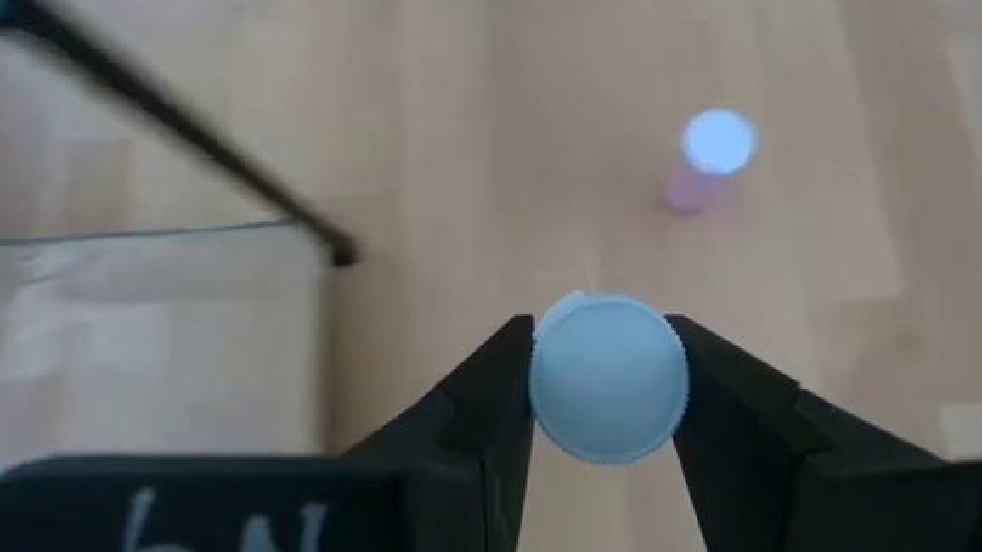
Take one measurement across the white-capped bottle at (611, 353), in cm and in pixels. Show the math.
Real size ≈ 2.7 cm
Edges: (602, 464), (617, 293)
Size in pixels = sqrt((617 - 602)^2 + (464 - 293)^2) = 172 px
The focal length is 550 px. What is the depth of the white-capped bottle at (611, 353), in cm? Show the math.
Distance = focal length * real size / size in pixels = 550 * 2.7 / 172 = 8.6 cm
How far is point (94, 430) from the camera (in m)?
0.210
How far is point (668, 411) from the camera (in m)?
0.087
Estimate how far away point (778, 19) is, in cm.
28.9
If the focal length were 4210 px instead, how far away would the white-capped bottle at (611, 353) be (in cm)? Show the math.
Distance = focal length * real size / size in pixels = 4210 * 2.7 / 172 = 66.1 cm
